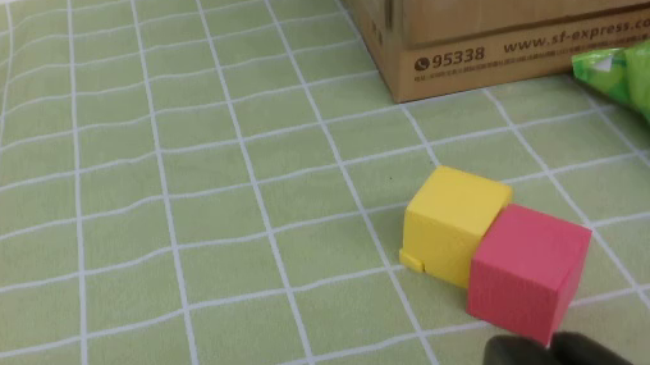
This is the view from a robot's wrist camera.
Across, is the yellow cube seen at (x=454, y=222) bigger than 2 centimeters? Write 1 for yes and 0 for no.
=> 1
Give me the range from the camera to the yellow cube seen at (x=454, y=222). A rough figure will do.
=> around 33 centimeters
